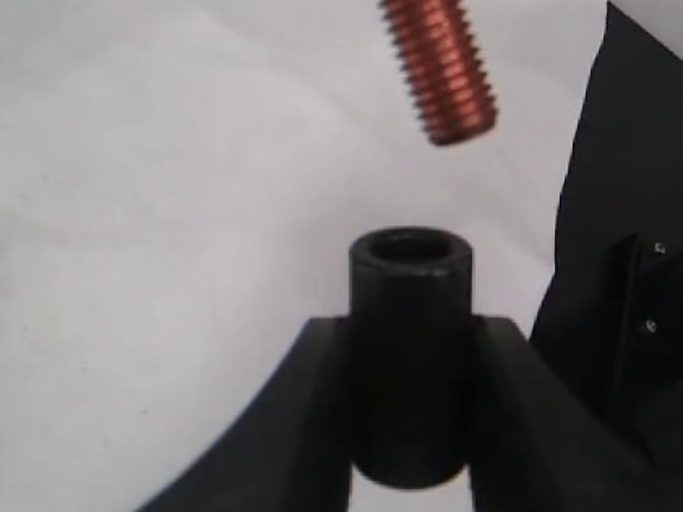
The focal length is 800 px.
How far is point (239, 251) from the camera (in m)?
0.377
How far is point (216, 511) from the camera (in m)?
0.069
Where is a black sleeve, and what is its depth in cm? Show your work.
Location: (406, 297)
Endpoints: (410, 227), (410, 488)
Size in the image = 488 - 227 = 261 px
True size ≈ 3.6 cm
Depth = focal length · true size / size in the image = 800 · 3.6 / 261 = 11.0 cm
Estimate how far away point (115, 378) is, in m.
0.318
